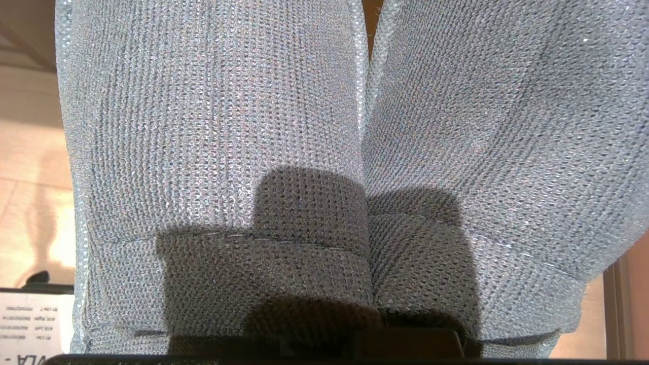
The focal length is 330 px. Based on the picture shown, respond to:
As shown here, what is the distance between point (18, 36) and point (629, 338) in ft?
4.102

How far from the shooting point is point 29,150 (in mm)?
666

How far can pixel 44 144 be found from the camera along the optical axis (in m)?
0.670

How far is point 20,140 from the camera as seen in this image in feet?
2.201

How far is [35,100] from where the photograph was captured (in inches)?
27.36

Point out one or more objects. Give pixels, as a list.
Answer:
- slippers (324, 151)

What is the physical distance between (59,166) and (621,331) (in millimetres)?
1127

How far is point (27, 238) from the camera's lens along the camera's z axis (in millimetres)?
620

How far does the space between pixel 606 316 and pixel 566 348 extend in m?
0.099

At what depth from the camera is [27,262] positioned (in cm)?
60.9

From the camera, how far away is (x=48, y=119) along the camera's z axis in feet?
2.247

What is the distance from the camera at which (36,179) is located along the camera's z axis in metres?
0.651

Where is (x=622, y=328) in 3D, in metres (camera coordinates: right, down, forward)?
(0.540, 0.264, 0.586)

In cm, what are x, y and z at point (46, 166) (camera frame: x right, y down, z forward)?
(-56.9, -3.6, 65.8)
